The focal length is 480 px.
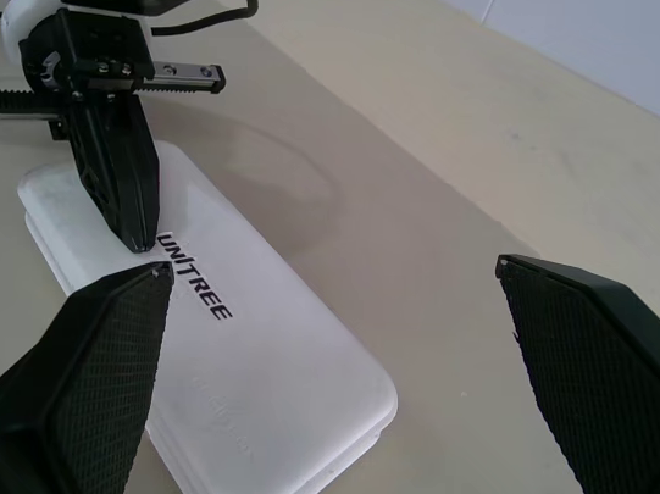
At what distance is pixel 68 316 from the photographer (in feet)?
0.223

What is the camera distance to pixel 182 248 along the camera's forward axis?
0.212m

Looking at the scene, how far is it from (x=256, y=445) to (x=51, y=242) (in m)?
0.125

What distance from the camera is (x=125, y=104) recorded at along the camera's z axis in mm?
206

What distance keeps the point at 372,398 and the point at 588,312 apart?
0.119 meters

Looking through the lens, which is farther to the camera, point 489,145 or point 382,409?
point 489,145

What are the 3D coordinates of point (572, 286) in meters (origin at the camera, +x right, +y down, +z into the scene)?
(0.039, 0.006, 0.079)

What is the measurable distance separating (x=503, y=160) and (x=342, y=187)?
0.157m

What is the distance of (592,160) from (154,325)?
42.9 centimetres

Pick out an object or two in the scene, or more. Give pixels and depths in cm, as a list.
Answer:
- case (283, 375): 17.9 cm

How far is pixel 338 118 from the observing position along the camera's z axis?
374mm

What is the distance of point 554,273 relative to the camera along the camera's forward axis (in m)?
0.085

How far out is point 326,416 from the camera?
17.2 centimetres

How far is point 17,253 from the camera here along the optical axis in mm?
215

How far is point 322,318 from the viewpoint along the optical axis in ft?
0.660

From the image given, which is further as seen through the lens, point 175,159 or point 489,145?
point 489,145

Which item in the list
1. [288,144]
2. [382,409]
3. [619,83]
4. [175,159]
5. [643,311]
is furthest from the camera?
[619,83]

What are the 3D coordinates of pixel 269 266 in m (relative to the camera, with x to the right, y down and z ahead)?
(-0.027, 0.009, 0.215)
